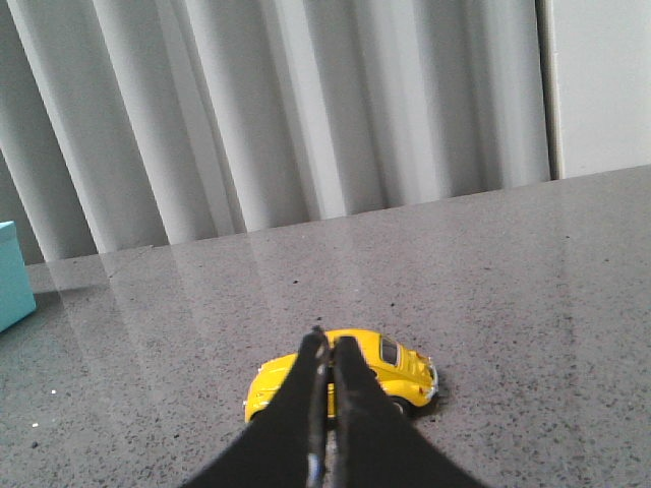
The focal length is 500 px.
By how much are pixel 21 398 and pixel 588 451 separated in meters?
0.379

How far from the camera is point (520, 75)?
600 mm

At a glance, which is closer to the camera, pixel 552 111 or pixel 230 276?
pixel 230 276

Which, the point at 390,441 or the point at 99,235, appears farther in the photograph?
the point at 99,235

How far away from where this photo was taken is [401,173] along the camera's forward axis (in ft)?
2.235

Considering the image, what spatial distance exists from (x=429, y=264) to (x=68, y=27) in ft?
1.887

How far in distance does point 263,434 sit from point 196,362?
1.041 feet

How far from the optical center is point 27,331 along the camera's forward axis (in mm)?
507

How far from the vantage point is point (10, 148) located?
0.721m

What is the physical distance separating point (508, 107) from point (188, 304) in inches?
17.48

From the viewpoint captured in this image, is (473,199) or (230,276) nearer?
(230,276)

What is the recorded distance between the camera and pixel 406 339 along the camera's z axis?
341 mm

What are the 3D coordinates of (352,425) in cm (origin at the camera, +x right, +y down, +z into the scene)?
(0.3, 2.9, 7.6)

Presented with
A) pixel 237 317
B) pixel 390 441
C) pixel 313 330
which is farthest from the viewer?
pixel 237 317

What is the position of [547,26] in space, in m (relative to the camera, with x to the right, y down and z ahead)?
(0.252, -0.238, 0.580)

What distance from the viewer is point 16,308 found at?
52.9cm

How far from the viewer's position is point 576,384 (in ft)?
0.864

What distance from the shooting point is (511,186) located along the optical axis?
0.652 meters

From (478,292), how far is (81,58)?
60.8cm

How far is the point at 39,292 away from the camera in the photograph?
0.631 metres

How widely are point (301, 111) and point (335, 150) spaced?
0.231ft

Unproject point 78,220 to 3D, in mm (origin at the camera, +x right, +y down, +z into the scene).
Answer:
(-385, -20, 770)

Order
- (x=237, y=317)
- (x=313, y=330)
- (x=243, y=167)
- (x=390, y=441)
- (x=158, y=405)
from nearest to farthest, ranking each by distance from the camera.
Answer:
(x=390, y=441)
(x=158, y=405)
(x=313, y=330)
(x=237, y=317)
(x=243, y=167)
